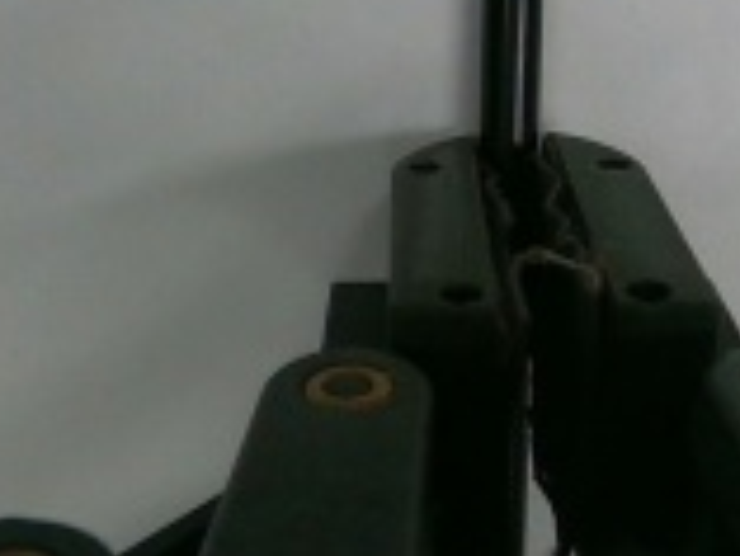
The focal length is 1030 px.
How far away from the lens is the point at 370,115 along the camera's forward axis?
0.350 ft

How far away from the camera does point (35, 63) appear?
4.16 inches

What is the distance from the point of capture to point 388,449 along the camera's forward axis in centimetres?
6.7

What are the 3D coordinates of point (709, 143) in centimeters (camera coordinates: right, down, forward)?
(3.6, -1.4, 10.7)

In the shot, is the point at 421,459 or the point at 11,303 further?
the point at 11,303

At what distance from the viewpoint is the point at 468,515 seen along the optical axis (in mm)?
83

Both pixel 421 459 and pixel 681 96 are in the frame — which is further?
pixel 681 96

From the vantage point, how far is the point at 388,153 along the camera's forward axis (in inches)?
4.22

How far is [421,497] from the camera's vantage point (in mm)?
64

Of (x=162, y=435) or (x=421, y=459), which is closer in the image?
(x=421, y=459)

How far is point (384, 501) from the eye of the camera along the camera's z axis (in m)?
0.063

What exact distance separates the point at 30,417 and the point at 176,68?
0.139 feet

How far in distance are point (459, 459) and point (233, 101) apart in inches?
1.83

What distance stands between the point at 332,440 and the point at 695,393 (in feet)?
0.091

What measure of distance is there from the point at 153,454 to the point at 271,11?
0.051 metres

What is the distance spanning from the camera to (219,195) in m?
0.109

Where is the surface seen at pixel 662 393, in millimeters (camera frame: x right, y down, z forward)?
(22, 9, 77)

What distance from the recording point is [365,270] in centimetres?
11.1

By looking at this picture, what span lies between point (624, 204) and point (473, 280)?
0.015m

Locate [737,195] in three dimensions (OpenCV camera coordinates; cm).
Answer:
(4.0, -0.9, 10.8)
